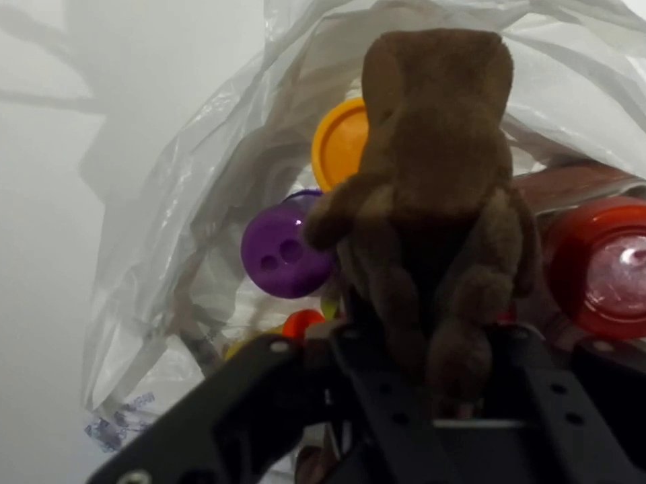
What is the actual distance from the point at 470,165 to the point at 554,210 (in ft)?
0.26

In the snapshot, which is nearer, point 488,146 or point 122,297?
point 488,146

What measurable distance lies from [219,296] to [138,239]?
0.09 meters

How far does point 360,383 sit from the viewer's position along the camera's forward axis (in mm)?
98

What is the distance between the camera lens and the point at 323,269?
0.749ft

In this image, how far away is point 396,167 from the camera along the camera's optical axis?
0.418 ft

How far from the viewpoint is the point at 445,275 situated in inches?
4.96

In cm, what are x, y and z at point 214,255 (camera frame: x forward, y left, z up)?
(29.5, 6.5, -0.8)

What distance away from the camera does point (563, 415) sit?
0.295 ft

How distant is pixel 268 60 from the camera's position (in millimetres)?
193

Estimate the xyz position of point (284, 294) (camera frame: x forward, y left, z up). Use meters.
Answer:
(0.236, 0.019, -0.025)

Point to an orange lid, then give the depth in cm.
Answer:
(341, 144), 21.7 cm

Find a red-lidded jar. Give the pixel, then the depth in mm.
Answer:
(630, 269), 157 mm

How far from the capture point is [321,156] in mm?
217

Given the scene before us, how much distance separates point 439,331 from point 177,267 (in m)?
0.14

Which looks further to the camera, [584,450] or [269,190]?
[269,190]

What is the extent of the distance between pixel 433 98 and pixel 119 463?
107 millimetres

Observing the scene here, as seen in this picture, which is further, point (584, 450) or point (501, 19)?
point (501, 19)

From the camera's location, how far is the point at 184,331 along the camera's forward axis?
0.27 metres
